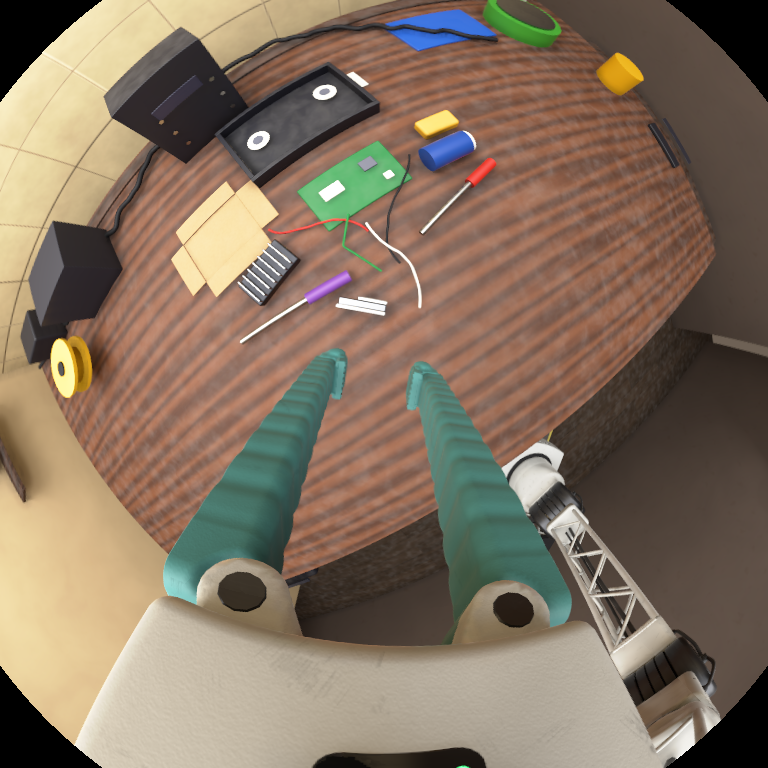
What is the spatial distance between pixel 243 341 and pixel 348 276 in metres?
0.27

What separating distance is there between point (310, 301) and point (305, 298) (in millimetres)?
14

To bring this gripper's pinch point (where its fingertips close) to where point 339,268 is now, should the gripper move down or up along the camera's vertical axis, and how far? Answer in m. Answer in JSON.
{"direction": "up", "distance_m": 0.235}

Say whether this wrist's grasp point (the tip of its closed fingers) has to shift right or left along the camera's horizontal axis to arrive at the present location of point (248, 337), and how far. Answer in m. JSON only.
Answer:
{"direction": "left", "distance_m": 0.289}

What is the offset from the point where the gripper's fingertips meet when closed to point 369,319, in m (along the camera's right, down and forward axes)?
(-0.023, -0.129, 0.289)

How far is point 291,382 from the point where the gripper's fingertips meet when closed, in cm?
37.8

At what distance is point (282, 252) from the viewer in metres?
0.52

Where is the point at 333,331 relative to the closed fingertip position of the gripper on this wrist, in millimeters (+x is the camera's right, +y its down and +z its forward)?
(-100, -105, 294)

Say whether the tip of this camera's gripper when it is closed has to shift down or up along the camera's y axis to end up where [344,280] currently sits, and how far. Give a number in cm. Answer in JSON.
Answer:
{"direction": "up", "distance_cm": 20.1}

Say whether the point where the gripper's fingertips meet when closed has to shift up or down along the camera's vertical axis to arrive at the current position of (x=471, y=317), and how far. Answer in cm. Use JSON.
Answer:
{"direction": "up", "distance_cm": 13.8}

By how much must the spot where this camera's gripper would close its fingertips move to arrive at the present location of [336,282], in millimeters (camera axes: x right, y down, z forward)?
(-88, -197, 243)

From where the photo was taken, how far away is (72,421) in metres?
0.64

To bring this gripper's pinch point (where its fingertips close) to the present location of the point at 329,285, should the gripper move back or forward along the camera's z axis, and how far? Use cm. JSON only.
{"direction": "forward", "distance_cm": 24.4}

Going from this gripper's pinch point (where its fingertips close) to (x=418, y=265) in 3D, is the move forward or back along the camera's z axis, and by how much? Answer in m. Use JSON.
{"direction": "forward", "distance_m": 0.261}

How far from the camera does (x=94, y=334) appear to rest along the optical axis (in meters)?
0.57

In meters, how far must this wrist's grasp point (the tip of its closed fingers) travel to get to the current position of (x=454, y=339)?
0.35

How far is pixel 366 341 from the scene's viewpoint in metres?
0.60

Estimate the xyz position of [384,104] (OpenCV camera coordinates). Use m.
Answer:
(0.001, -0.667, 0.453)

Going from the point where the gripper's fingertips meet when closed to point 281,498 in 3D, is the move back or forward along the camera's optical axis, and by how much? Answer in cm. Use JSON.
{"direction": "back", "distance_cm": 22.4}
